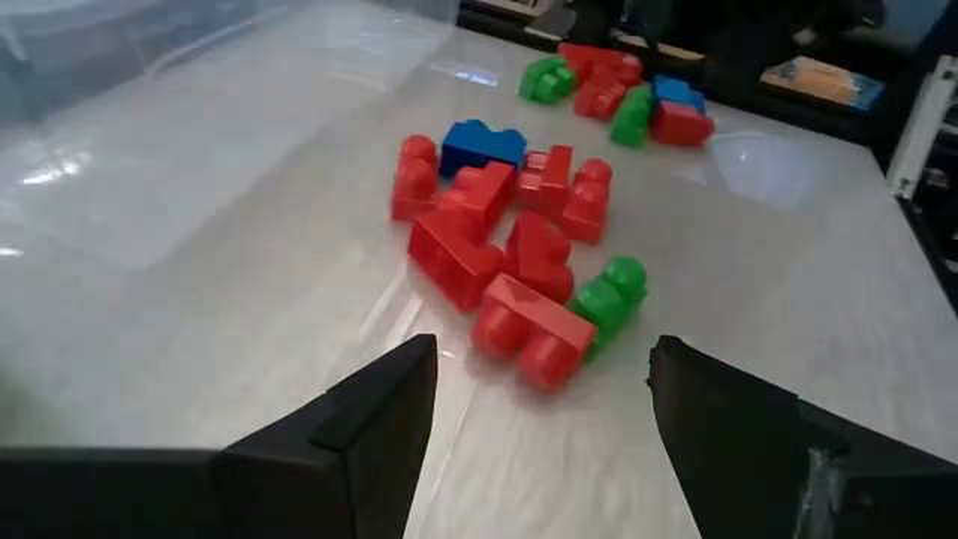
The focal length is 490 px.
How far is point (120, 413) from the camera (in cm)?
22.7
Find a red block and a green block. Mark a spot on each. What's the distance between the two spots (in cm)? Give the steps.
Red block: pixel (527, 327), depth ≈ 26.4 cm
Green block: pixel (606, 300), depth ≈ 29.0 cm
Gap across the image ≈ 5.2 cm
Depth gap = 29.0 - 26.4 = 2.6 cm
Total distance = √(gap across the image² + depth gap²) = √(5.2² + 2.6²) = 5.8 cm
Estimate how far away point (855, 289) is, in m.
0.379
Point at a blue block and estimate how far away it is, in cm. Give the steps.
Position in the image: (476, 144)
Opposite edges: (442, 151), (523, 140)
Apparent span = √((523 - 442)² + (151 - 140)²) = 82 px
True span ≈ 6.8 cm
Distance = focal length × true span / apparent span = 490 × 6.8 / 82 = 40.6 cm
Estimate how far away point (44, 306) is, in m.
0.260
